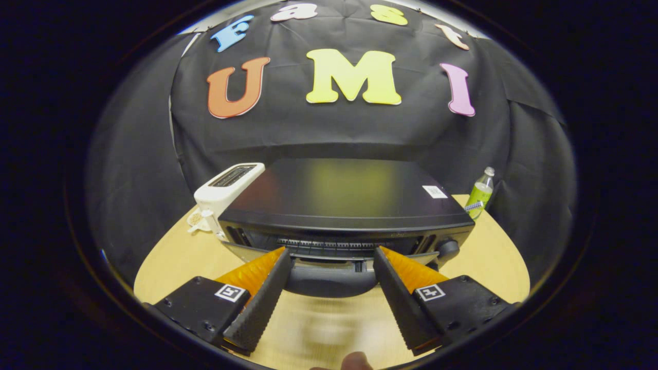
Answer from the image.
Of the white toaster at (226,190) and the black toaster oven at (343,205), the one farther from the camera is the white toaster.
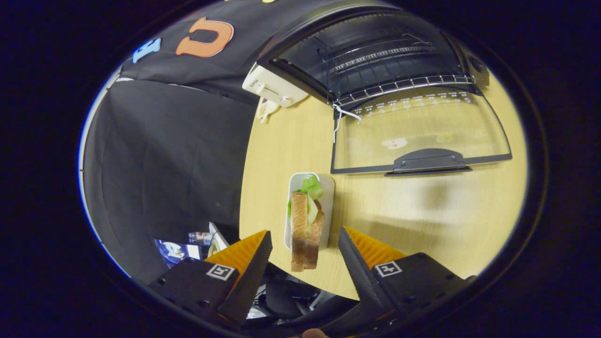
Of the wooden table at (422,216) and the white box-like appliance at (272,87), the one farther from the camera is the white box-like appliance.
